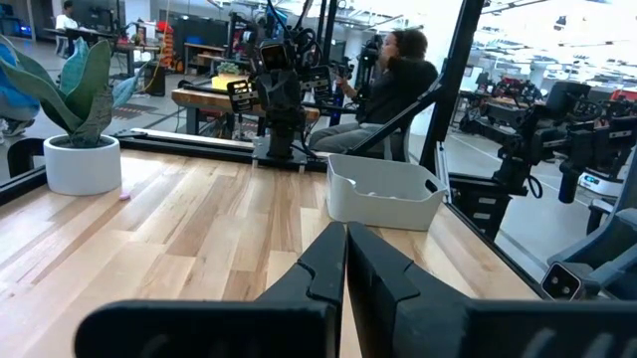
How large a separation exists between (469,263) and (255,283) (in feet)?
1.05

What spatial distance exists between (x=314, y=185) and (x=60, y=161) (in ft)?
1.40

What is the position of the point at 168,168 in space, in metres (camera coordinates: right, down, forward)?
(-0.305, -0.026, 0.646)

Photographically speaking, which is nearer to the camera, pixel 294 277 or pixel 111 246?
pixel 294 277

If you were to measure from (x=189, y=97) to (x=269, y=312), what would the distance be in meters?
1.82

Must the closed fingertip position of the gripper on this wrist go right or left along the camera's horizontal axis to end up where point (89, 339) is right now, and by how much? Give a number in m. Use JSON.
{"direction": "left", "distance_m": 0.036}

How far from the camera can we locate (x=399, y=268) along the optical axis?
0.07 meters

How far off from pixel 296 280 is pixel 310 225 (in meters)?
0.45

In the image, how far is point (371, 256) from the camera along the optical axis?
7.8 centimetres

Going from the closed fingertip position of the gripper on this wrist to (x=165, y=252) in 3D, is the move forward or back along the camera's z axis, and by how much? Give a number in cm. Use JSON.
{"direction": "forward", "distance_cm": 28.3}

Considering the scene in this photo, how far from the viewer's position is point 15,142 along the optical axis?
535 mm

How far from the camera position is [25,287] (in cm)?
30.5

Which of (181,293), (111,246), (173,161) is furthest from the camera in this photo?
(173,161)

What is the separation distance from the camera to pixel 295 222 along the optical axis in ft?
1.69

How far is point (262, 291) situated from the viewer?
0.35 meters

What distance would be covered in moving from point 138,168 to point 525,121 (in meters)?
0.87

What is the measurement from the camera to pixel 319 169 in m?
0.77

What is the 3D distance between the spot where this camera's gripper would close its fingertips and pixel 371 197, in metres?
0.42

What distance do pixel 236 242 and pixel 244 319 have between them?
42.2 centimetres

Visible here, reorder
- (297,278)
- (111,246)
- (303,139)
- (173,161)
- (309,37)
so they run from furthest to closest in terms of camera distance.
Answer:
(303,139) > (173,161) > (309,37) > (111,246) > (297,278)

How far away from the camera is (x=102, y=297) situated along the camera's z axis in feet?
1.01

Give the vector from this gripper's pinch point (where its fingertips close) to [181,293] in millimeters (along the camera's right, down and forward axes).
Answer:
(-154, 98, 222)

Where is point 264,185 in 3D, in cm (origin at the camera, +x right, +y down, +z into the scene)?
(-11.1, 0.8, 63.8)

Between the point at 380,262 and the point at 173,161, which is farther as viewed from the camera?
the point at 173,161

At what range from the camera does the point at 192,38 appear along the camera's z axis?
448.5 centimetres

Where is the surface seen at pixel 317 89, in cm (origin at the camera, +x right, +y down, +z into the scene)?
(-0.7, -16.9, 58.7)

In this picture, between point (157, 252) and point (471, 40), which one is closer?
point (157, 252)
